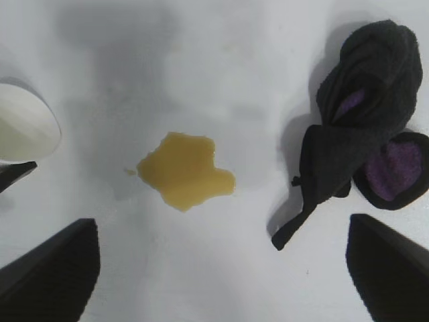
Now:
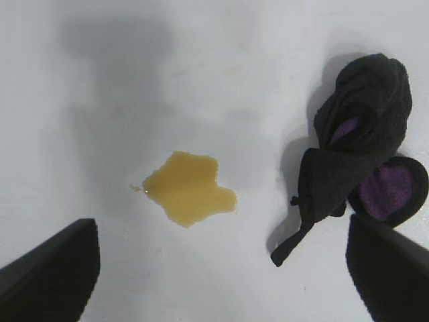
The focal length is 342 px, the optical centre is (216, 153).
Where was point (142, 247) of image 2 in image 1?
[138, 232]
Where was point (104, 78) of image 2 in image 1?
[93, 56]
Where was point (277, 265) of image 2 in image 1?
[279, 249]
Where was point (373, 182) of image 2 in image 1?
[379, 159]
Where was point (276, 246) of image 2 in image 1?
[277, 229]
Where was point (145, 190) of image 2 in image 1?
[140, 174]
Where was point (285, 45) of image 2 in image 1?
[284, 15]
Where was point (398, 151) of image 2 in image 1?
[407, 126]
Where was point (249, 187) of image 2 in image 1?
[248, 168]
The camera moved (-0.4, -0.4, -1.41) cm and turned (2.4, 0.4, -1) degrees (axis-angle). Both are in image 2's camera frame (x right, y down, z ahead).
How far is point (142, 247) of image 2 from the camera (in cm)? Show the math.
In image 1: (138, 232)
Lens distortion: small
Without the rotation = (138, 232) rotated by (-2.4, -0.4, 1) degrees = (133, 246)
Shift in x = 133 - 142 = -9 px, too small to triangulate
Depth by eye: about 29.6 cm
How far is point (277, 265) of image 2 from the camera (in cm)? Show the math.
In image 1: (279, 249)
Lens distortion: small
Without the rotation = (279, 249) rotated by (-2.4, -0.4, 1) degrees = (275, 266)
Shift in x = 275 - 277 = -2 px, too small to triangulate
Depth by eye: about 25.8 cm
